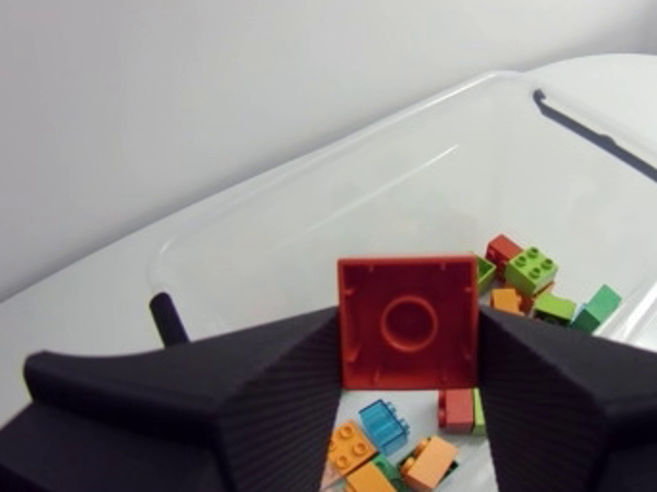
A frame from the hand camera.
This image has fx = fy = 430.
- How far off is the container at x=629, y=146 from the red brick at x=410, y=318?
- 22.4 centimetres
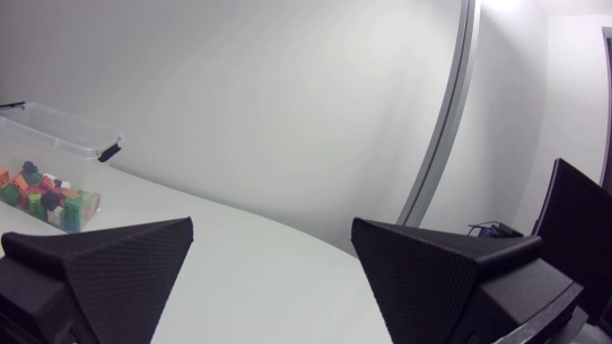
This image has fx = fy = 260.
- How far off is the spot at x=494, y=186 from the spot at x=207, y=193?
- 140.9 centimetres
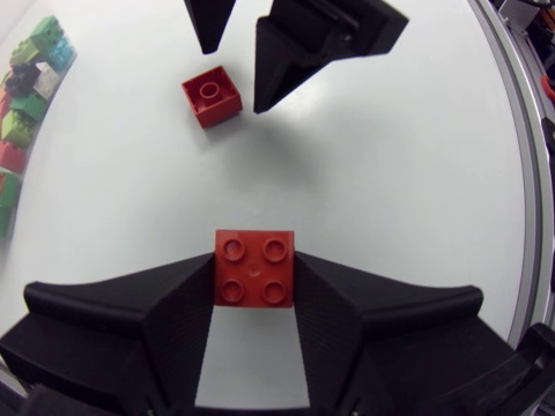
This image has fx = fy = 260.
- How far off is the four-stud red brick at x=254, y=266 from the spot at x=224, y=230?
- 1.8 centimetres
